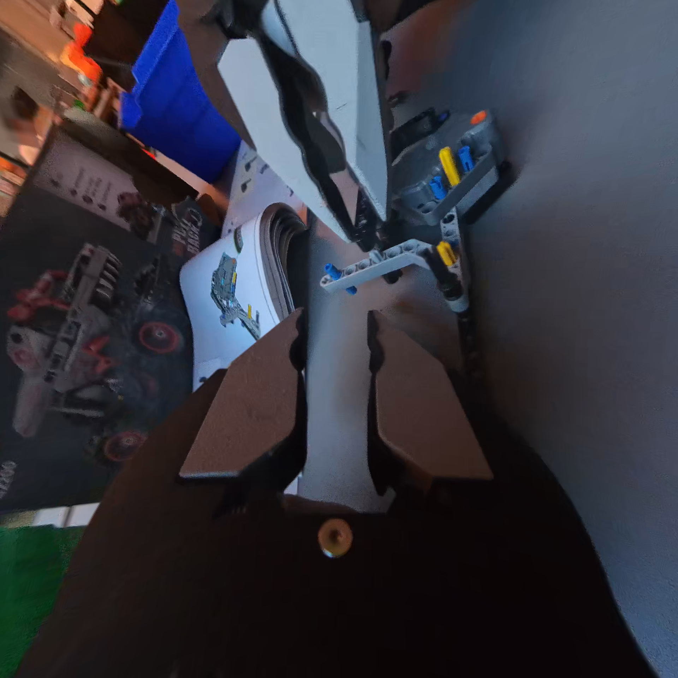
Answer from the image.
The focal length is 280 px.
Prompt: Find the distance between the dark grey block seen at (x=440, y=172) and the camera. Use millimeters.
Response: 126 mm or so.

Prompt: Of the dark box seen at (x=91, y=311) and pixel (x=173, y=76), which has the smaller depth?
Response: The dark box seen at (x=91, y=311) is closest.

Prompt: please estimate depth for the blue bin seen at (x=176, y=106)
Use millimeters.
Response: It's 306 mm away.

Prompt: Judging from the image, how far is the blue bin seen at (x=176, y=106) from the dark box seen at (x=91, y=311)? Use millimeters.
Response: I get 252 mm.

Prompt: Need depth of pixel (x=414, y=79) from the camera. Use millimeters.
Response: Approximately 204 mm.

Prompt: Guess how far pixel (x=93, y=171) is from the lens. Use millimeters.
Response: Roughly 226 mm.

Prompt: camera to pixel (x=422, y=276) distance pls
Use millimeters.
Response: Close to 155 mm.

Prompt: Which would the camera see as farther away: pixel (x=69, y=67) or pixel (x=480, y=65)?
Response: Pixel (x=69, y=67) sits farther back.

